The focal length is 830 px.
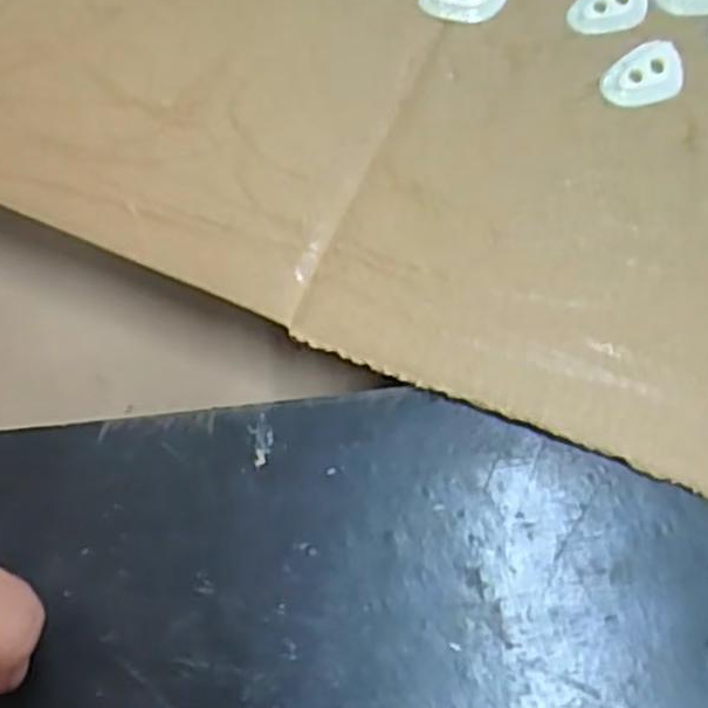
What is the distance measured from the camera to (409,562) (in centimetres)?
18.3

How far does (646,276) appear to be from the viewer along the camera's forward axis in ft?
0.680

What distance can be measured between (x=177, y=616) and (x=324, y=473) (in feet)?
0.148

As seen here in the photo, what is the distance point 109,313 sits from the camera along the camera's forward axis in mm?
237

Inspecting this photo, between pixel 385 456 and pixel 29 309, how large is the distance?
0.380 feet

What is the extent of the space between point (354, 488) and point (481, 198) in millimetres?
84

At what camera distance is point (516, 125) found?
22.8cm

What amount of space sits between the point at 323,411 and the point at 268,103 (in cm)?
8.8

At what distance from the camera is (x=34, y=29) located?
0.762ft

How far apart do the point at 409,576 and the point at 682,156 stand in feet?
0.427

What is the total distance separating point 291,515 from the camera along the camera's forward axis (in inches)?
7.40

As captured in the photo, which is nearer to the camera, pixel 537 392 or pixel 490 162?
pixel 537 392

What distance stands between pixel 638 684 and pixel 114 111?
18.8 cm

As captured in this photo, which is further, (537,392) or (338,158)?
(338,158)

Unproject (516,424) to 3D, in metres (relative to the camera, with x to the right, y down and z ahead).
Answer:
(0.038, 0.016, 0.194)

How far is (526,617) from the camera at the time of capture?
177 mm

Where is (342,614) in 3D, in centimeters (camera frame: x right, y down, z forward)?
(-0.3, 5.7, 17.9)

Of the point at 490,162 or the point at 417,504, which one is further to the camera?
the point at 490,162

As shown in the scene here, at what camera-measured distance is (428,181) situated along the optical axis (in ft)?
0.730

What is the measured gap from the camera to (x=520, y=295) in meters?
0.206

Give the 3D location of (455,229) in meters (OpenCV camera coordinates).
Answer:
(0.026, -0.031, 0.214)
